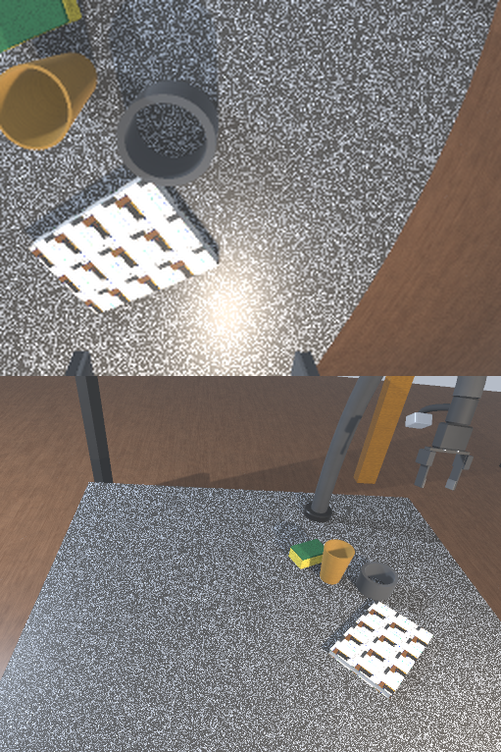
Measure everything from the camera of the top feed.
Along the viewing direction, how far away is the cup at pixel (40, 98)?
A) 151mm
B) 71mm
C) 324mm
C
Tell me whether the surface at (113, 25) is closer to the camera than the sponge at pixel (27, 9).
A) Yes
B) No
B
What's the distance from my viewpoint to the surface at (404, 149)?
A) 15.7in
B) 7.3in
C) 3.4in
A
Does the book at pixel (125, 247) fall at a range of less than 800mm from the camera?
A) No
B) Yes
B
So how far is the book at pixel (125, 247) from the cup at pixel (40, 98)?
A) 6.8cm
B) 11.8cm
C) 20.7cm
C
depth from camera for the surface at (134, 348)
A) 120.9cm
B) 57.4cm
B
